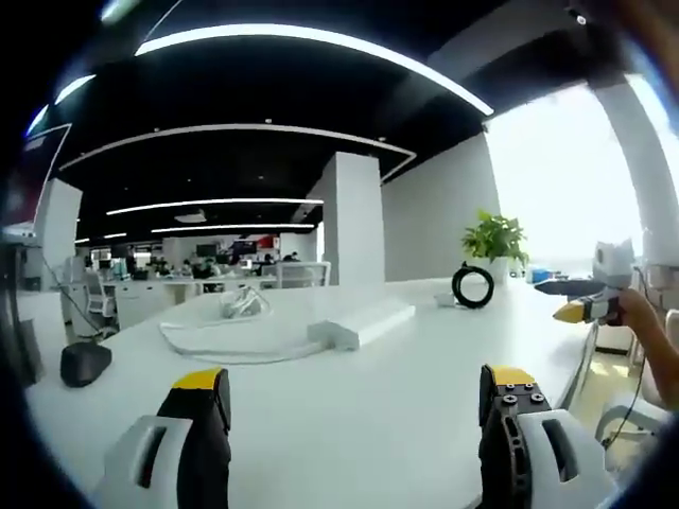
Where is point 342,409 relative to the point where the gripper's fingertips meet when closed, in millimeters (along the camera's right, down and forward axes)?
(-3, 55, 16)

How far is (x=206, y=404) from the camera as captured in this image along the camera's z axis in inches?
2.44

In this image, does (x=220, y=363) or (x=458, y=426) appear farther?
(x=220, y=363)

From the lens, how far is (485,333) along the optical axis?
0.27 meters

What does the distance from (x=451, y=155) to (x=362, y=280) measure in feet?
6.79

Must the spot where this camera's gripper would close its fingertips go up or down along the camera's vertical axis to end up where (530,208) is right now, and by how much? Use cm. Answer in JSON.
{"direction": "up", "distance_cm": 64.5}

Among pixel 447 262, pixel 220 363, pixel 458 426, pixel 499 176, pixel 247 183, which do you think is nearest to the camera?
pixel 458 426

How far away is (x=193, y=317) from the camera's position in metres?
0.40

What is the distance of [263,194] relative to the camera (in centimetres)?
438.7

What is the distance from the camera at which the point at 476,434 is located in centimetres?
9.2

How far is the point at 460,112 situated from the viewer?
6.584 feet

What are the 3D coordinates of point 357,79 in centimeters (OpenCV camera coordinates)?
(7.5, -192.9, 171.5)

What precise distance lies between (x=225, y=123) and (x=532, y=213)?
3737mm

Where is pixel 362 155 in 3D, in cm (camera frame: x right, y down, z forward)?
(18.5, -162.0, 299.8)

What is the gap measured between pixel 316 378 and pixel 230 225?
17.753 feet

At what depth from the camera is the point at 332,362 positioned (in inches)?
9.03

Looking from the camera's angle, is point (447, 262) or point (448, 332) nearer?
point (448, 332)

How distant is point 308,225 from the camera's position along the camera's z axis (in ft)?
16.43

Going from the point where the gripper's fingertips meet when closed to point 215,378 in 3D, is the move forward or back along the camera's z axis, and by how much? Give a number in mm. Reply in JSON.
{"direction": "back", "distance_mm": 40}

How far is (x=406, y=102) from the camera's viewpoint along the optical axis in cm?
201.1

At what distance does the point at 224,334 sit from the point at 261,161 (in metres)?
3.74

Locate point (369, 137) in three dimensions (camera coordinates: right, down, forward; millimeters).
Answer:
(275, -1767, 2710)

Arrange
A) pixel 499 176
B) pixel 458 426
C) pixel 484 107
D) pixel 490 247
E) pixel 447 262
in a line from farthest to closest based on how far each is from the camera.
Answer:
pixel 447 262 → pixel 499 176 → pixel 484 107 → pixel 490 247 → pixel 458 426

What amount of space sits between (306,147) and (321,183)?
0.64m

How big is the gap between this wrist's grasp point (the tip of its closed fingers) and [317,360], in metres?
0.13

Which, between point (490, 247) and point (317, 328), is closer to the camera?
point (317, 328)

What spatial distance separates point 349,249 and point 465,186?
5.504 feet
